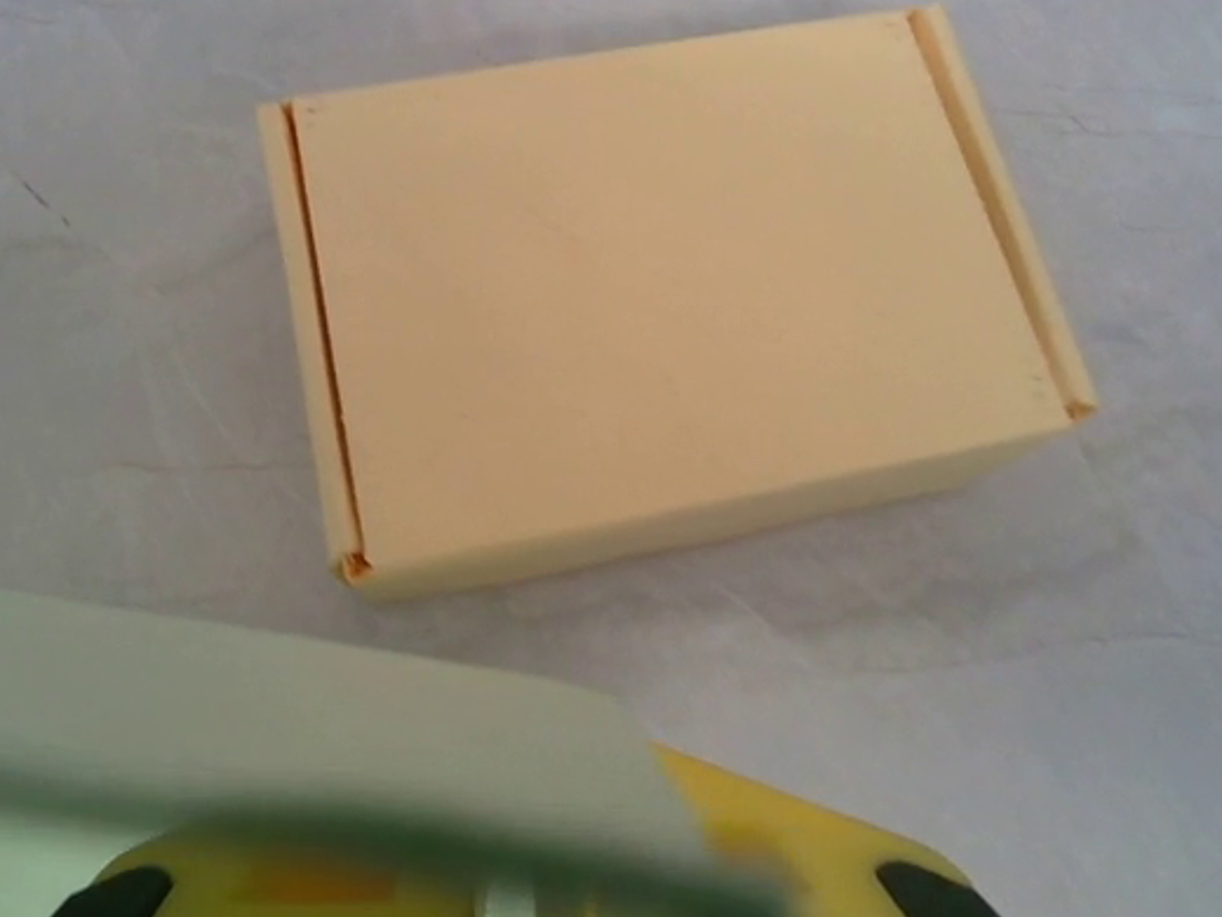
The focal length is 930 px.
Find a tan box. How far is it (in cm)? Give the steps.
Pixel: (694, 290)
Edge pixels: (300, 356), (1031, 236)
Apparent size = sqrt((1031 - 300)^2 + (356 - 236)^2) = 741 px
Actual size ≈ 15.1 cm
Distance from the camera = focal length * actual size / apparent size = 930 * 15.1 / 741 = 19.0 cm
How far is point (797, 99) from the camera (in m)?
0.198
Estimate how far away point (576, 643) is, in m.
0.207
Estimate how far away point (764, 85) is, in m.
0.199
